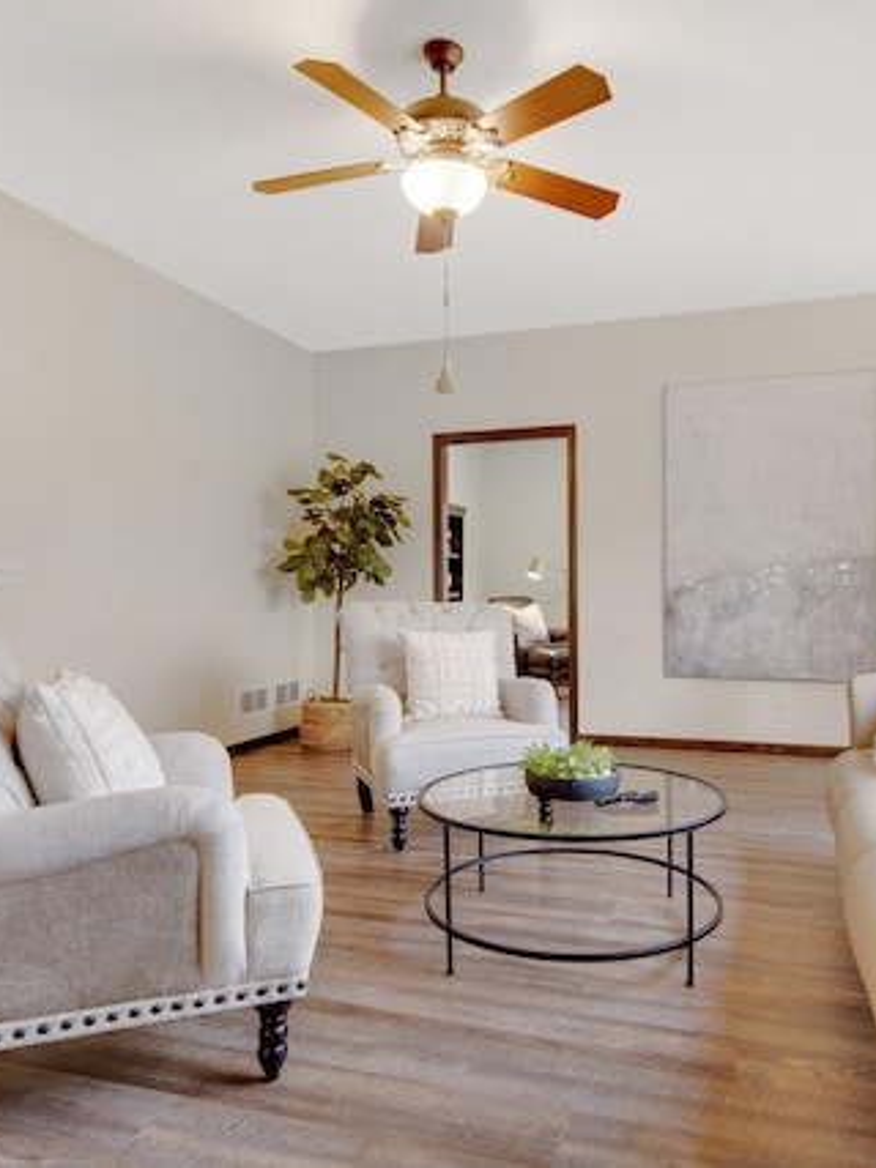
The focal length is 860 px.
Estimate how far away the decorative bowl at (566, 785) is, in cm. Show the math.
Edges: (527, 788), (619, 785)
True size ≈ 25.5 cm
Apparent size = √((619 - 527)² + (788 - 785)²) = 92 px
Depth = focal length × true size / apparent size = 860 × 25.5 / 92 = 238.4 cm
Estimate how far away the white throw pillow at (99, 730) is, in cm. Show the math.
Edges: (19, 757), (160, 758)
True size ≈ 29.4 cm
Apparent size = √((160 - 19)² + (758 - 757)²) = 141 px
Depth = focal length × true size / apparent size = 860 × 29.4 / 141 = 179.3 cm
